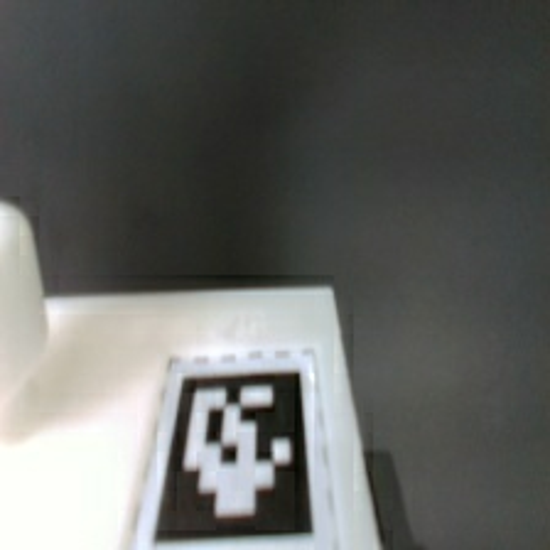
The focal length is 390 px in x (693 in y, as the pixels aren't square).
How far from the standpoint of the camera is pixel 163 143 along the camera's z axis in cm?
12.3

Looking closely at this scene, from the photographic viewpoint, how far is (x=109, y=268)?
135 mm

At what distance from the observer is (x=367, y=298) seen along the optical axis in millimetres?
135

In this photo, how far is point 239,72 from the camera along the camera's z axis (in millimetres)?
117

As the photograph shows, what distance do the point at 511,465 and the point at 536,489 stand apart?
1.3cm

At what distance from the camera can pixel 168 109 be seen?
0.120 meters

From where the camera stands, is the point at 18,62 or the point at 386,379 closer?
the point at 18,62

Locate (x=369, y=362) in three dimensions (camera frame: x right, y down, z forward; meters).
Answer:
(0.033, 0.019, 0.141)

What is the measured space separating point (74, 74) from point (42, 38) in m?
0.010

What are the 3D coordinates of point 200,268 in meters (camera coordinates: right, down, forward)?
(-0.027, 0.000, 0.134)

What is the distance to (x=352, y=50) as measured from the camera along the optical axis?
0.378 ft

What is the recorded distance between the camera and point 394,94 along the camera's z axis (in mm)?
118

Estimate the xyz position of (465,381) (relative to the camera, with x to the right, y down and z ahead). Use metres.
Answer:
(0.068, 0.023, 0.142)

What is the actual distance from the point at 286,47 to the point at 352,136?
0.084ft

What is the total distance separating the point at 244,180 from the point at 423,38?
0.194 feet

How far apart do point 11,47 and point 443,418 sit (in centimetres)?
16.1

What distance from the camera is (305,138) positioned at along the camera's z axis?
0.399 ft

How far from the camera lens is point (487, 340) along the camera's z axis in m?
0.138

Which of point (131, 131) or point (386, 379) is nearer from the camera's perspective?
point (131, 131)

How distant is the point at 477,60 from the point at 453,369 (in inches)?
2.41
